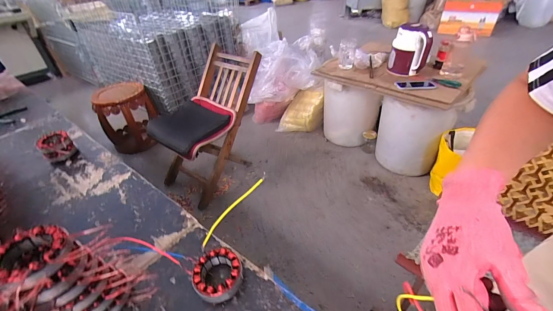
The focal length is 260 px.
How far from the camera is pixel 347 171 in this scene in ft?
4.881

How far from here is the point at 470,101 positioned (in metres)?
1.135

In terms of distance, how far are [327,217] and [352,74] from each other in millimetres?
732

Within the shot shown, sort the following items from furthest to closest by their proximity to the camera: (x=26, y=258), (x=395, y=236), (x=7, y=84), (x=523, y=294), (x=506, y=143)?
(x=7, y=84)
(x=395, y=236)
(x=26, y=258)
(x=506, y=143)
(x=523, y=294)

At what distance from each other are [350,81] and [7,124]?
145.8 centimetres

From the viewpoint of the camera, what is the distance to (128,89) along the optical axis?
1.729 meters

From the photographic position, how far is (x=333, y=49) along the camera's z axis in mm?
1448

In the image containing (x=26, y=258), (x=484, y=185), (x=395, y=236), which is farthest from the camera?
(x=395, y=236)

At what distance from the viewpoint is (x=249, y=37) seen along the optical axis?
6.717ft

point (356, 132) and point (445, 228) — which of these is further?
point (356, 132)

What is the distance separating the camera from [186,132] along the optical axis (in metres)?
1.293

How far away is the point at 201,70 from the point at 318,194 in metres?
1.146

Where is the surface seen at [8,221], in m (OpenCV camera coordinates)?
(-0.642, 0.157, 0.628)

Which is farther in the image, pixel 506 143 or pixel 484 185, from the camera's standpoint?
pixel 506 143

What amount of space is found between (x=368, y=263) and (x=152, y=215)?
86.1 centimetres

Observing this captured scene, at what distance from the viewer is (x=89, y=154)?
0.844 metres

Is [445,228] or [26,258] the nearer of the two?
[445,228]

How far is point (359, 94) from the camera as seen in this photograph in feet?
4.512

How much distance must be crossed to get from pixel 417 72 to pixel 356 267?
3.116ft

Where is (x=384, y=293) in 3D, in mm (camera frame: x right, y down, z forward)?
(398, 511, 972)

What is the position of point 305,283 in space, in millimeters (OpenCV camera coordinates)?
(111, 497, 1021)

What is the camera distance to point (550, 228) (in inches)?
24.91

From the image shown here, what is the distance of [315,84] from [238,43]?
0.729 m
